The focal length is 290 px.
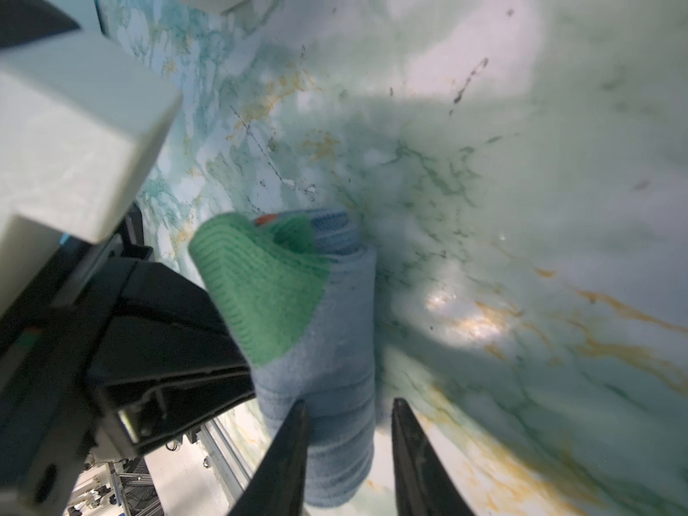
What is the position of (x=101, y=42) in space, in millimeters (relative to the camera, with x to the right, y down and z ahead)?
(-52, -43, 61)

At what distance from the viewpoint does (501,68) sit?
7.3 centimetres

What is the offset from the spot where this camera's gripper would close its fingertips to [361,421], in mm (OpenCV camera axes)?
(7, 6, 9)

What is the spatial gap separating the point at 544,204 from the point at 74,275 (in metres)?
0.153

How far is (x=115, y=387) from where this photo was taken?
0.092m

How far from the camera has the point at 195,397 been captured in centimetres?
13.0

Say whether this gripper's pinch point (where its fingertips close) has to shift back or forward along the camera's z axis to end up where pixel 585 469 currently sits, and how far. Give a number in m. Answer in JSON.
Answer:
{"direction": "back", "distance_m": 0.018}

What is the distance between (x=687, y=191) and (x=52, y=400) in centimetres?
15.3

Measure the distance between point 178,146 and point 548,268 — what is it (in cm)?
26.4

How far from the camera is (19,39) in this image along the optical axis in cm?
4.7

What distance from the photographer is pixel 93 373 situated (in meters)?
0.084

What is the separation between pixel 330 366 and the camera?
91mm

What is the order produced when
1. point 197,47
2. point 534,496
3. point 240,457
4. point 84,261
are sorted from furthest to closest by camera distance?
point 240,457
point 197,47
point 84,261
point 534,496

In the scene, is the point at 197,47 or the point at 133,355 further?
the point at 197,47

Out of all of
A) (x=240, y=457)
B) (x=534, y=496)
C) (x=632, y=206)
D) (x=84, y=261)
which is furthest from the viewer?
(x=240, y=457)

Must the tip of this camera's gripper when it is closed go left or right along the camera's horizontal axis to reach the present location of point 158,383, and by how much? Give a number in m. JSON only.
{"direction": "left", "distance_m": 0.062}

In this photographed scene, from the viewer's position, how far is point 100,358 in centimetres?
8.7

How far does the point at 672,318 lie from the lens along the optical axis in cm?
6.1

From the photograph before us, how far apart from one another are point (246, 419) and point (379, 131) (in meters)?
0.237

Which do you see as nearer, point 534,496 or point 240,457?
point 534,496

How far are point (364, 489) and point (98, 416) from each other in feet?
0.394

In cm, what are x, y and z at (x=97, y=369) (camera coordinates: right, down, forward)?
(-7.2, 3.0, 8.5)

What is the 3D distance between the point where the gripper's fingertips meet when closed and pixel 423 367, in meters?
0.034

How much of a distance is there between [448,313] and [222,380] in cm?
10.4

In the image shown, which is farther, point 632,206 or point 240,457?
point 240,457

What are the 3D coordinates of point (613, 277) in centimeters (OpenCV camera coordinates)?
(6.2, 0.4, 6.6)

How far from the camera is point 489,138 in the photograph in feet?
0.256
